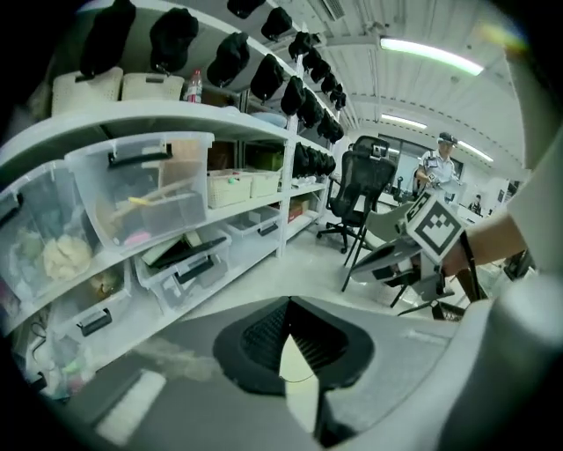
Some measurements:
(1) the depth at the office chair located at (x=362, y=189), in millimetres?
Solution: 1077 millimetres
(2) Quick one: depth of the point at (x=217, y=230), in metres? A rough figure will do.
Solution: 0.66 metres
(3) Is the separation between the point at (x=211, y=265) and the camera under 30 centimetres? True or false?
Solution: false
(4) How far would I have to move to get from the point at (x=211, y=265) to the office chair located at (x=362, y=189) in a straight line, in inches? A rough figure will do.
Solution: 50 inches
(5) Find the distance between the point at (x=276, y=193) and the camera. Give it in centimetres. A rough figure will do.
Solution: 92 centimetres
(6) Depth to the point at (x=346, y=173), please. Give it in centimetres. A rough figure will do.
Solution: 109 centimetres
